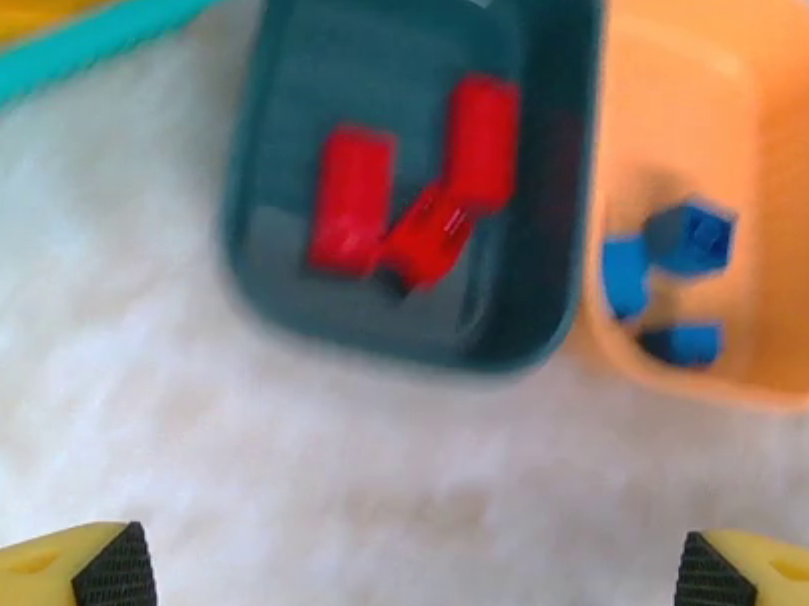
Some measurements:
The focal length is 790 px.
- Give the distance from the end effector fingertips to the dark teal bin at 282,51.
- 349 mm
